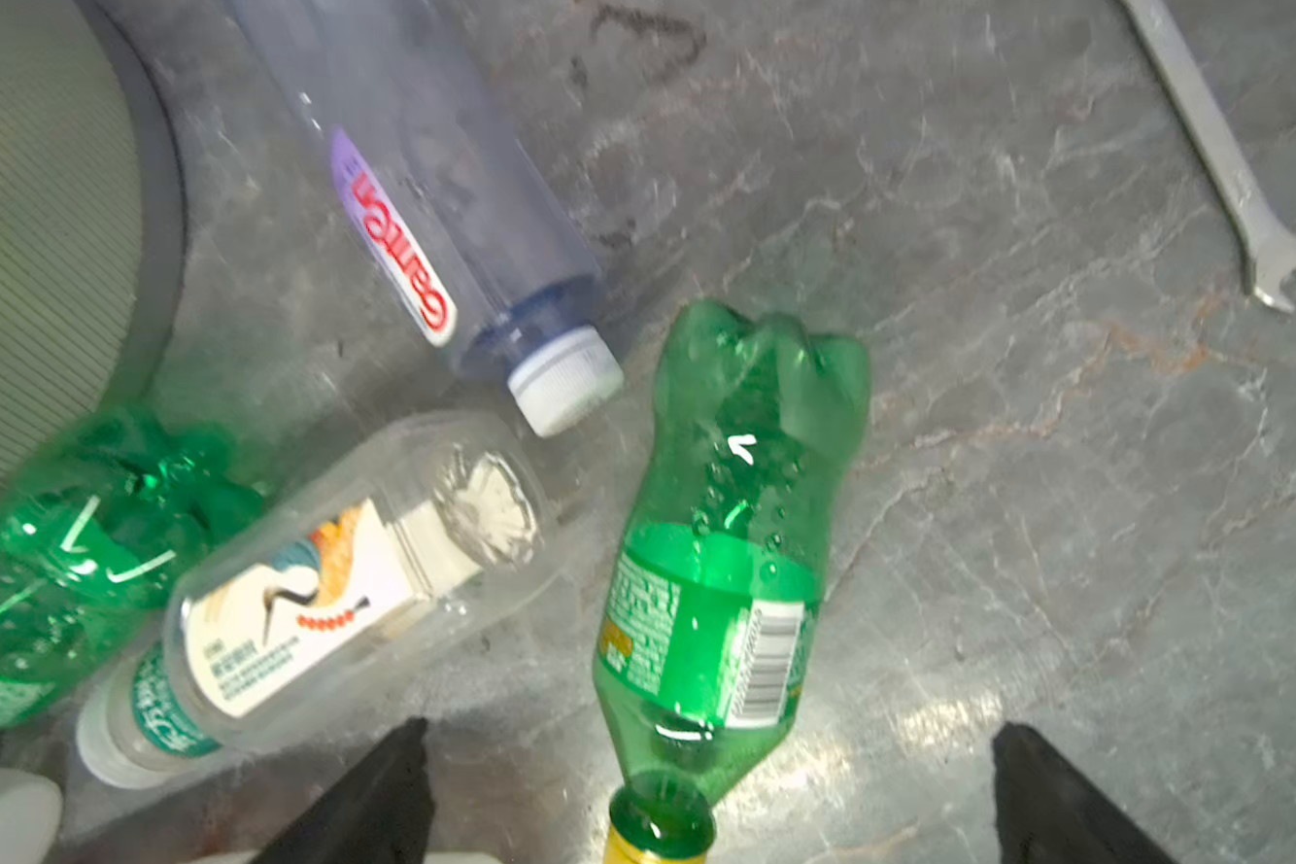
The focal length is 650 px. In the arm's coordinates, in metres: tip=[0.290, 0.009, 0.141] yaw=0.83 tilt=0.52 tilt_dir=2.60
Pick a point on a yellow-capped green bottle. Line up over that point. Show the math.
Yellow-capped green bottle: pixel (723, 573)
Where the gripper would land: (758, 622)
Offset right in the picture ~ -0.009 m
Offset up in the picture ~ 0.012 m
Picture right, in the arm's axes = (cos(yaw), sin(yaw)) = (cos(0.83), sin(0.83)) = (0.675, 0.738)
Picture up, in the arm's axes = (-sin(yaw), cos(yaw)) = (-0.738, 0.675)
Move = offset right * picture right + offset up * picture up = -0.009 * (0.675, 0.738) + 0.012 * (-0.738, 0.675) = (-0.015, 0.001) m
Target = tip + move = (0.290, 0.009) + (-0.015, 0.001) = (0.275, 0.010) m
Length of the move = sqrt((-0.015)**2 + 0.001**2) = 0.015 m
Lined up to begin with (within 0.02 m)? 0.015 < 0.02, so yes
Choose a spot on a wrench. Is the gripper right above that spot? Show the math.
Wrench: pixel (1193, 99)
Where the gripper would land: (758, 622)
Offset right in the picture ~ 0.137 m
Offset up in the picture ~ 0.147 m
Picture right, in the arm's axes = (cos(yaw), sin(yaw)) = (cos(0.83), sin(0.83)) = (0.675, 0.738)
Picture up, in the arm's axes = (-sin(yaw), cos(yaw)) = (-0.738, 0.675)
Move = offset right * picture right + offset up * picture up = 0.137 * (0.675, 0.738) + 0.147 * (-0.738, 0.675) = (-0.016, 0.200) m
Target = tip + move = (0.290, 0.009) + (-0.016, 0.200) = (0.274, 0.209) m
Length of the move = sqrt((-0.016)**2 + 0.200**2) = 0.201 m
Lined up (within 0.02 m)? 0.201 >= 0.02, so no
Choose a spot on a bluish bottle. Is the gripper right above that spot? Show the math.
Bluish bottle: pixel (401, 132)
Where the gripper would land: (758, 622)
Offset right in the picture ~ -0.103 m
Offset up in the picture ~ 0.124 m
Picture right, in the arm's axes = (cos(yaw), sin(yaw)) = (cos(0.83), sin(0.83)) = (0.675, 0.738)
Picture up, in the arm's axes = (-sin(yaw), cos(yaw)) = (-0.738, 0.675)
Move = offset right * picture right + offset up * picture up = -0.103 * (0.675, 0.738) + 0.124 * (-0.738, 0.675) = (-0.161, 0.008) m
Target = tip + move = (0.290, 0.009) + (-0.161, 0.008) = (0.129, 0.017) m
Length of the move = sqrt((-0.161)**2 + 0.008**2) = 0.161 m
Lined up (within 0.02 m)? 0.161 >= 0.02, so no
